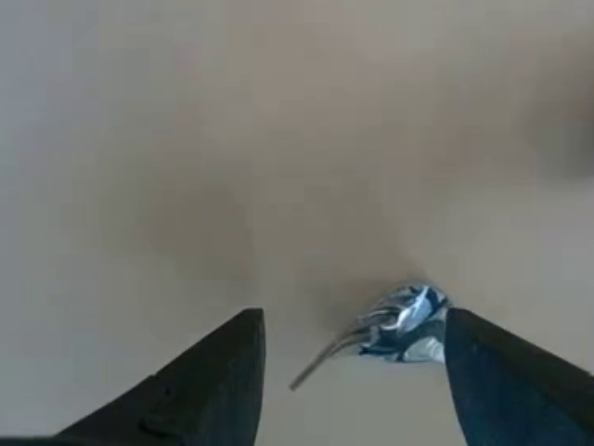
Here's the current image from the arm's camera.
<question>Need to know if the tines at <388, 332> is further from the camera than the surface at <284, 2>. Return a boolean.</question>
<answer>True</answer>
<question>Give me the depth of the surface at <342, 197>. Answer in inches.</question>
<answer>4.9</answer>
<question>Which is nearer in depth, the surface at <258, 24> or the surface at <163, 409>?</question>
<answer>surface at <163, 409></answer>
<question>hey which is further back, the surface at <240, 440> or the surface at <417, 245></question>
<answer>surface at <417, 245></answer>
<question>Range to the surface at <235, 363> (inches)?</question>
<answer>3.1</answer>
